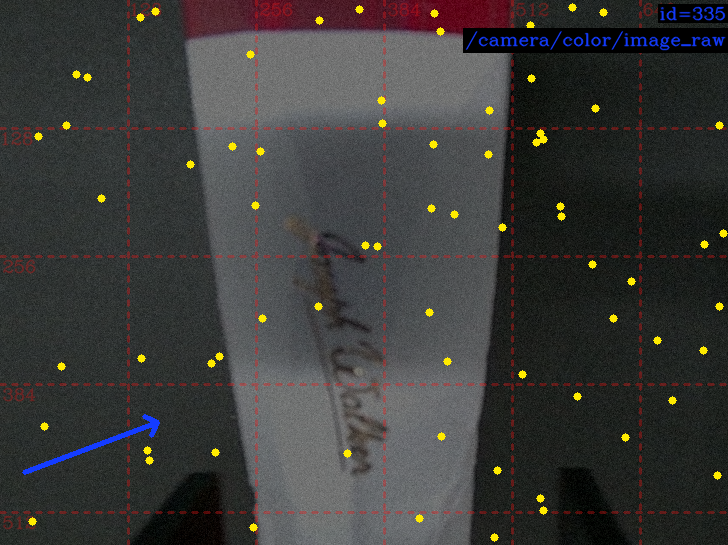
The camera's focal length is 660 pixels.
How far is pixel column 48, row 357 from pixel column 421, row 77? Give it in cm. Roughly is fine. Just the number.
17
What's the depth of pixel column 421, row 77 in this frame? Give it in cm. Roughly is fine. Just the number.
8
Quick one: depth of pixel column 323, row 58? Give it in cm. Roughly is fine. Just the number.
8
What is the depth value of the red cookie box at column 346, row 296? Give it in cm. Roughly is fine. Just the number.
8
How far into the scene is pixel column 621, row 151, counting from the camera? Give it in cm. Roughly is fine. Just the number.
17
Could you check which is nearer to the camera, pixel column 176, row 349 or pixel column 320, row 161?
pixel column 320, row 161
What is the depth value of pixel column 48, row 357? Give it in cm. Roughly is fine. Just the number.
21
